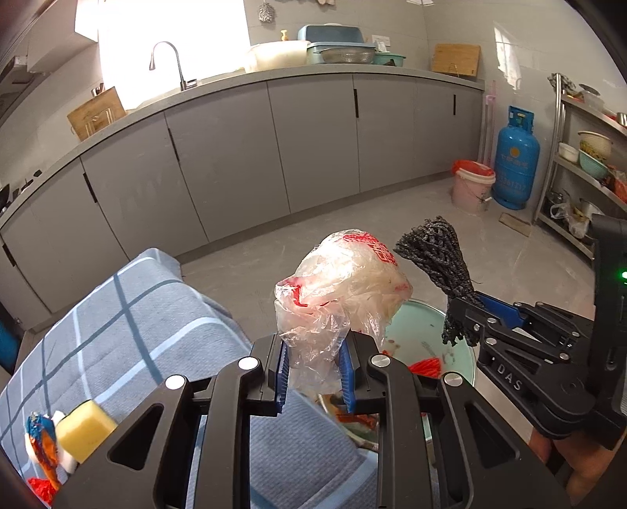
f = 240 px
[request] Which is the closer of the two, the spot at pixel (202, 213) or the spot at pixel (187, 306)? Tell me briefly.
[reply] That would be the spot at pixel (187, 306).
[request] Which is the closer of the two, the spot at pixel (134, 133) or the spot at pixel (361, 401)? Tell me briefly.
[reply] That would be the spot at pixel (361, 401).
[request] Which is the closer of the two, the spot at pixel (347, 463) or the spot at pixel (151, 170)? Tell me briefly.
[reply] That would be the spot at pixel (347, 463).
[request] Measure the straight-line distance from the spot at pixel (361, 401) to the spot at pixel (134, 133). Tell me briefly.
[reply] Just about 1.063 meters.
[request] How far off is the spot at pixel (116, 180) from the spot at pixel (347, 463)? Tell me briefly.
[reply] roughly 1.126 meters
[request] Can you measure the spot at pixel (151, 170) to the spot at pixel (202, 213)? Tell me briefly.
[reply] Approximately 0.311 meters.
